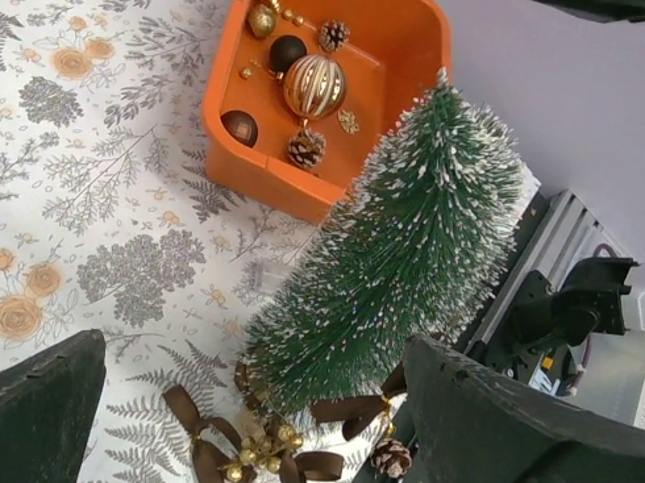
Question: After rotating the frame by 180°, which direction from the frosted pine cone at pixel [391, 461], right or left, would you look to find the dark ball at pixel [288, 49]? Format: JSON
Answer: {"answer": "right"}

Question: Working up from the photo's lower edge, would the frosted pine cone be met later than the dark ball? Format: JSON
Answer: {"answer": "no"}

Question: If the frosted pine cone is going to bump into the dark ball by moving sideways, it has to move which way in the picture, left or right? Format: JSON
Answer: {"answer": "left"}

